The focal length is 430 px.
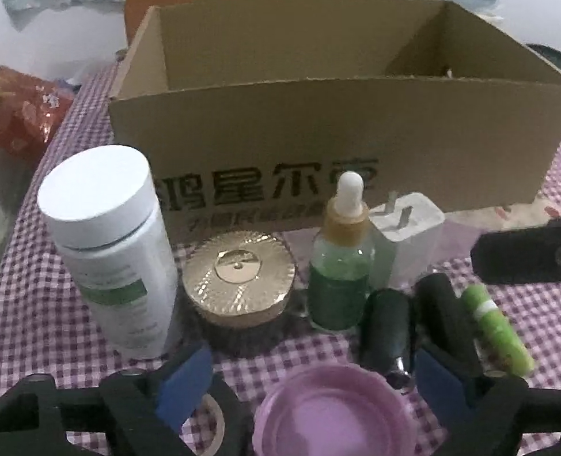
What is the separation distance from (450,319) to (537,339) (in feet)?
0.21

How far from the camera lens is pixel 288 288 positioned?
205 millimetres

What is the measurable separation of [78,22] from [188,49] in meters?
1.08

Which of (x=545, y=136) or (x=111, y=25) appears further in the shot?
(x=111, y=25)

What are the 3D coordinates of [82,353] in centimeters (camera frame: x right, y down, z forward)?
(-11.4, 6.9, 22.1)

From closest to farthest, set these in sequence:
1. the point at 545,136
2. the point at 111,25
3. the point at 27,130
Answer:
1. the point at 545,136
2. the point at 27,130
3. the point at 111,25

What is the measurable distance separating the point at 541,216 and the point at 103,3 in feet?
4.44

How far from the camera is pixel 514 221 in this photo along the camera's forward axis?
0.968ft

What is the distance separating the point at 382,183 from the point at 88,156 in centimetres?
17.9

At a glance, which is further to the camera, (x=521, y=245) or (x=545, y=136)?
(x=545, y=136)

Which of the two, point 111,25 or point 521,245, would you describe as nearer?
point 521,245

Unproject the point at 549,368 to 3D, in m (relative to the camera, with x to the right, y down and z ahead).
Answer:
(0.154, 0.080, 0.204)

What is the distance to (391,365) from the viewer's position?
20.1 cm

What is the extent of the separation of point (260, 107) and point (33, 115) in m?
0.85

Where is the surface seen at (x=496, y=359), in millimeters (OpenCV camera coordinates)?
(120, 73, 212)

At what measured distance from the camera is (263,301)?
7.83 inches

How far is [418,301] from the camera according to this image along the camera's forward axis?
0.764ft

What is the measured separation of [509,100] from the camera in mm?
238

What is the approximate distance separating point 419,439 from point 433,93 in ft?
0.61

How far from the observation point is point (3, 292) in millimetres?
252

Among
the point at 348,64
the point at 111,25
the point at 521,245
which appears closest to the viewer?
the point at 521,245

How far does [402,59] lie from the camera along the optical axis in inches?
16.80

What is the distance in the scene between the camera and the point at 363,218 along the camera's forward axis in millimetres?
185
